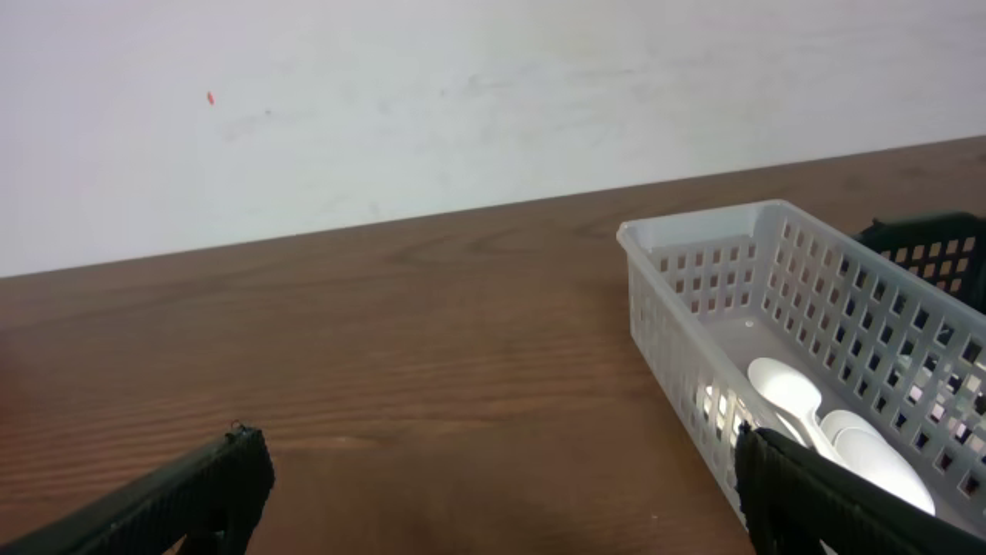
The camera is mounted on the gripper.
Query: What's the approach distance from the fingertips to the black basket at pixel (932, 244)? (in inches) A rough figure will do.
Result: 9 in forward.
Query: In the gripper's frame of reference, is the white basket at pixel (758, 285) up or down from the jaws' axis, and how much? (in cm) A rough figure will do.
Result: Go 10 cm down.
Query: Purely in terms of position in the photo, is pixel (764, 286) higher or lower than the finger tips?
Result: Pixel (764, 286) is higher in the photo.
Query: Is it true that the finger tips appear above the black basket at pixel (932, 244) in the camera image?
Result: No.
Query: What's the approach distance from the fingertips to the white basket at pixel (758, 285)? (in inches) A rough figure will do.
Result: 10 in forward.
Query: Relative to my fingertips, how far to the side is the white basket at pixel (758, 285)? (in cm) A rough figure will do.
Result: That's 20 cm right.
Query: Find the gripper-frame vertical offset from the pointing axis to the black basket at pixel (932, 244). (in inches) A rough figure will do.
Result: It's 2 in down.
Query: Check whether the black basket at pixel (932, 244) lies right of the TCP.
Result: yes
